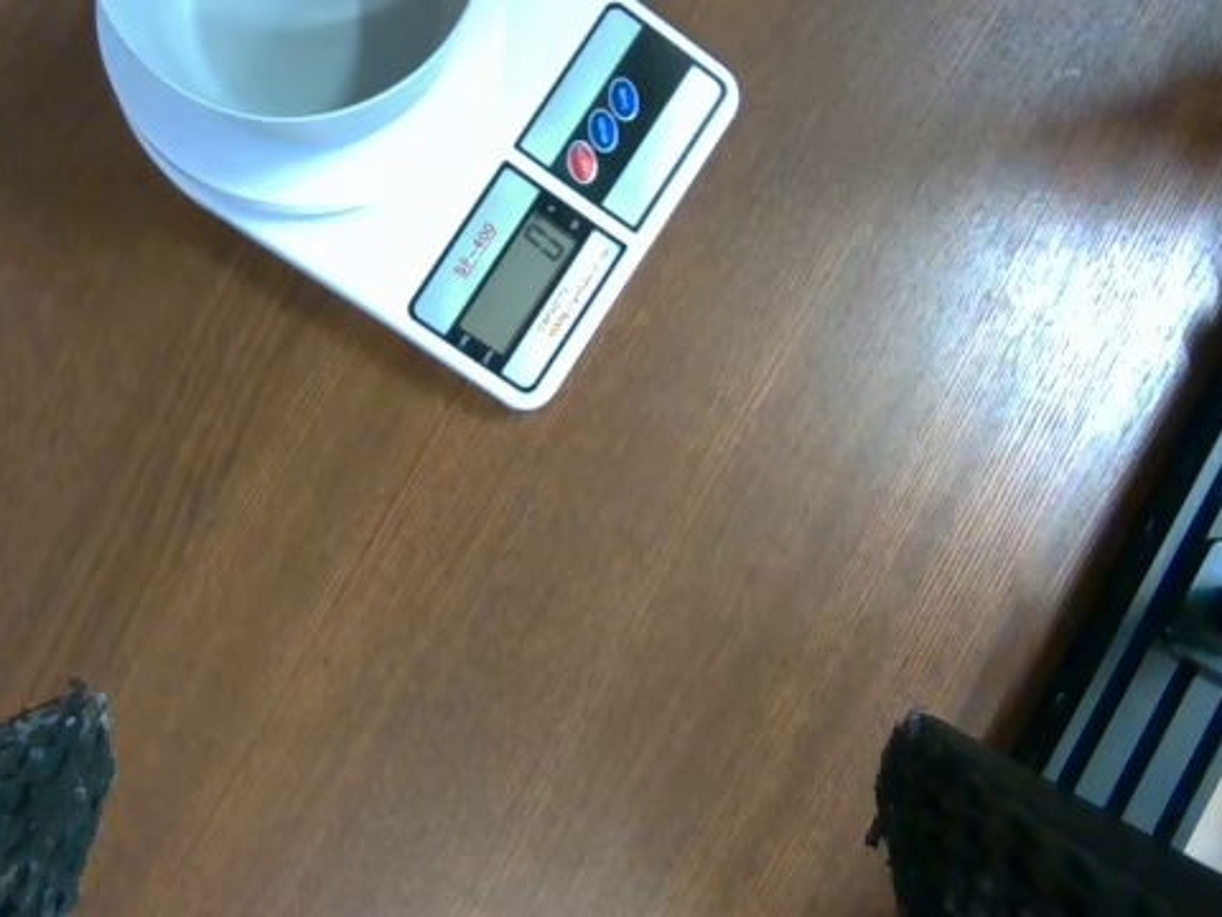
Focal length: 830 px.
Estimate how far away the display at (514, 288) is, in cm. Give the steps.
True size: about 5.2 cm
Opposite edges: (481, 340), (556, 225)
Apparent size = sqrt((556 - 481)^2 + (340 - 225)^2) = 137 px
Distance = focal length * true size / apparent size = 830 * 5.2 / 137 = 31.5 cm
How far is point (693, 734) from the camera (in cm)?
31.9
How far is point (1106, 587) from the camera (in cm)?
32.3
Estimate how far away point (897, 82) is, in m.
0.33
